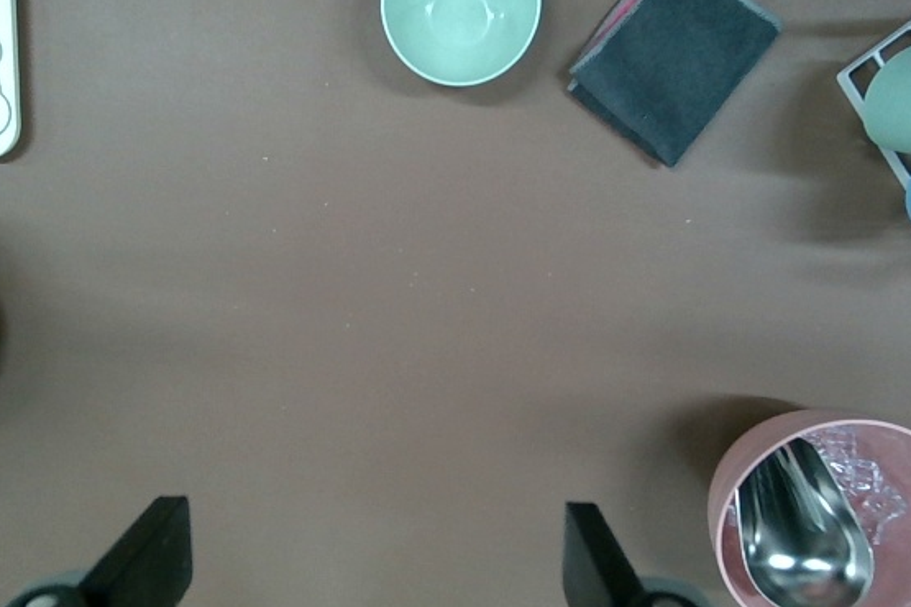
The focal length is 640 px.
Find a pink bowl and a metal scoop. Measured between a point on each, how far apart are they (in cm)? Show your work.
Pink bowl: pixel (910, 561), depth ≈ 54.3 cm
Metal scoop: pixel (805, 543), depth ≈ 52.9 cm
Difference in the image plane ≈ 10.0 cm
Depth difference = 54.3 - 52.9 = 1.4 cm
Distance = sqrt(difference in the image plane^2 + depth difference^2) = sqrt(10.0^2 + 1.4^2) = 10.1 cm
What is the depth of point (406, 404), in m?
0.60
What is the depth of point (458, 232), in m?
0.56
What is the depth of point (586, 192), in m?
0.55
